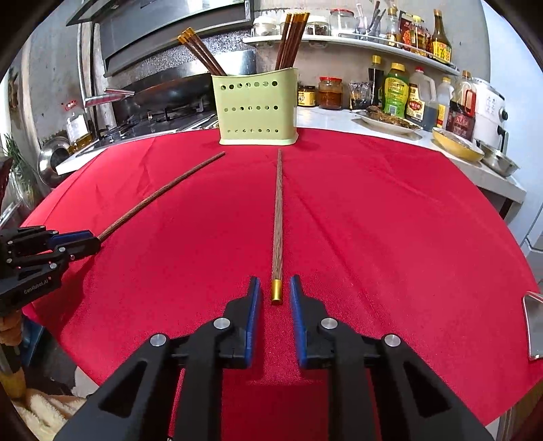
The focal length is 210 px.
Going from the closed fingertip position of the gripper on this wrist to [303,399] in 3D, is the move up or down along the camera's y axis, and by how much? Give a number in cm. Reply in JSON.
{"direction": "down", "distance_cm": 5.0}

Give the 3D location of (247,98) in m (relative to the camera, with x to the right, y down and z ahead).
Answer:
(-0.043, -0.215, 0.288)

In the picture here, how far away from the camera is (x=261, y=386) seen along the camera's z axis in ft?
0.289

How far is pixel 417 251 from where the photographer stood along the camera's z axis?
150mm

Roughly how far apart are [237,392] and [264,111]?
352 millimetres

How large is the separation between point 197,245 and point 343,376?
0.149 meters

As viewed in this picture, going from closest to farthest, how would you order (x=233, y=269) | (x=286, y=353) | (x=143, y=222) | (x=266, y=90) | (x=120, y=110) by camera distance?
1. (x=286, y=353)
2. (x=233, y=269)
3. (x=143, y=222)
4. (x=266, y=90)
5. (x=120, y=110)

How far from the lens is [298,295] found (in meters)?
0.099

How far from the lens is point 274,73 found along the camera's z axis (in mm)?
251

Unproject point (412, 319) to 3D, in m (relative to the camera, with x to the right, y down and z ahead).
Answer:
(0.092, 0.058, 0.108)

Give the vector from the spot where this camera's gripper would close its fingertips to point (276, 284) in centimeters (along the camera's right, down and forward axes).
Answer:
(0.0, -0.3, 0.3)

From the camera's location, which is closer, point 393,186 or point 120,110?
point 393,186

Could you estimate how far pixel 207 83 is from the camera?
56.1 centimetres

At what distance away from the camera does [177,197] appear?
0.223 metres

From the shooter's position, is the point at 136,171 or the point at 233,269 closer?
the point at 233,269

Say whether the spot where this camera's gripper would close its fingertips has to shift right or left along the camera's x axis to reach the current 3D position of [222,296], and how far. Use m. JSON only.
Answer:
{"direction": "left", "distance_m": 0.035}

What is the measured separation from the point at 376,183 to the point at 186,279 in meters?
0.234

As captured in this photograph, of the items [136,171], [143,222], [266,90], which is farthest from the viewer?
[136,171]

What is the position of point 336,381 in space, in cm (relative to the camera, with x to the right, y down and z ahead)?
(1.9, 4.5, 4.8)

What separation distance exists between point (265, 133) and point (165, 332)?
12.64 inches

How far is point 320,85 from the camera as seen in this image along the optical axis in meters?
0.622

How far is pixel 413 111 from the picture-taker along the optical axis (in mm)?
566

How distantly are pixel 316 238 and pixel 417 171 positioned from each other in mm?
241

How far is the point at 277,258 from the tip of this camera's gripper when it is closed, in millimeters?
27

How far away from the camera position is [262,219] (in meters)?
0.187

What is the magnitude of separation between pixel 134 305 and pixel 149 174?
0.239m
